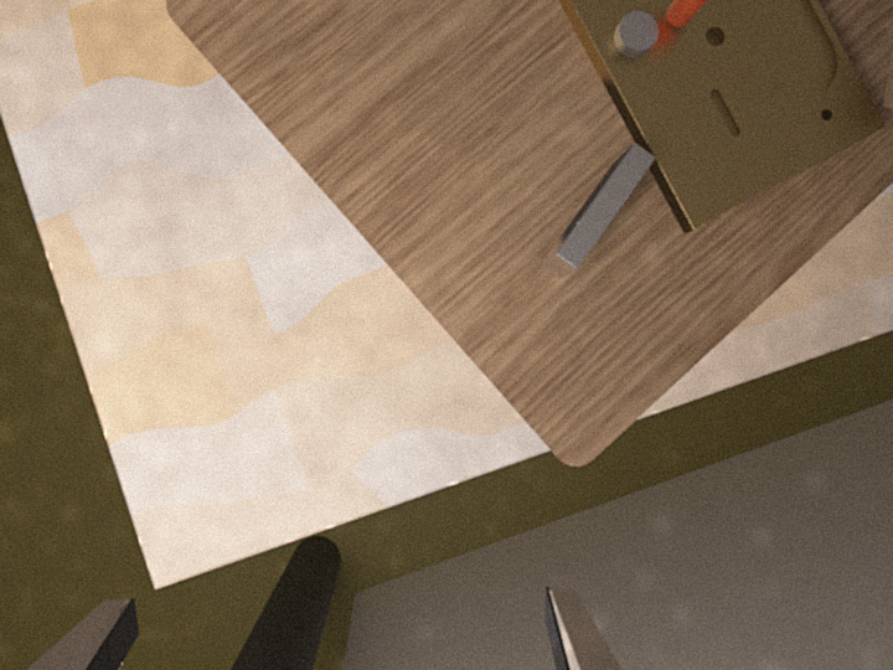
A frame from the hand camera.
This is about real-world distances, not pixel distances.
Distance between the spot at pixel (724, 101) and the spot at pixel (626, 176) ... 103 millimeters
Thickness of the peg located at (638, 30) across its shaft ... 26 millimeters
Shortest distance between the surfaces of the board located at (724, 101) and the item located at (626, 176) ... 13 millimeters
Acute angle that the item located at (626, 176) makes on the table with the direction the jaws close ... 53°
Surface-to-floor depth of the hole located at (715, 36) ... 9 millimeters
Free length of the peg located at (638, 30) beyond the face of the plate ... 11 millimeters
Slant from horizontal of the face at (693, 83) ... 0°
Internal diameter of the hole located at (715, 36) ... 14 millimeters
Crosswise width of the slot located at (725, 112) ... 7 millimeters
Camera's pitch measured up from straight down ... 5°
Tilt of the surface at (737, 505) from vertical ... 0°
